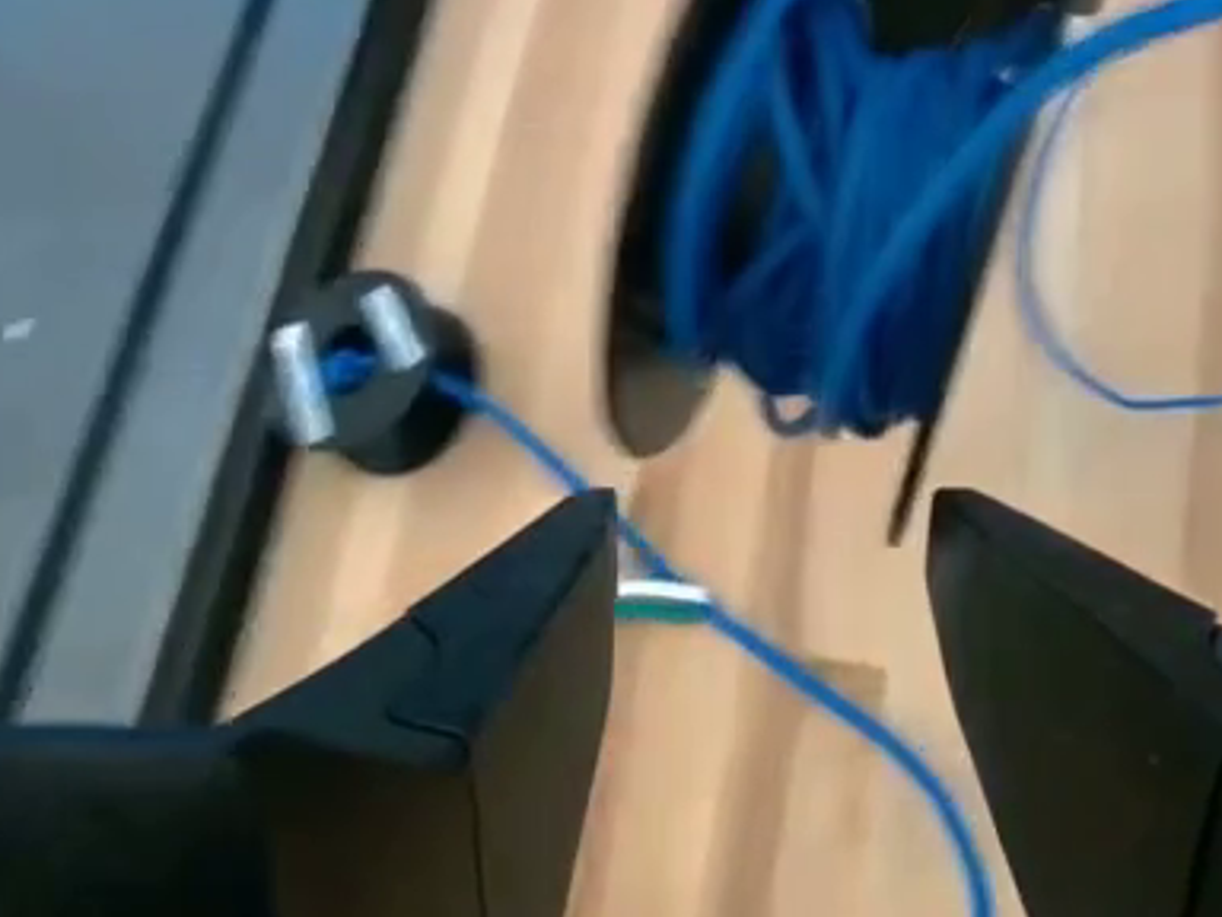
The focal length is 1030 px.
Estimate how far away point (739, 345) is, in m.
0.135
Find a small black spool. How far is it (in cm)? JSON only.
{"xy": [370, 319], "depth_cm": 35.8}
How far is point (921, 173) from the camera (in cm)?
12.7
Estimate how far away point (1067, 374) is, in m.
0.303
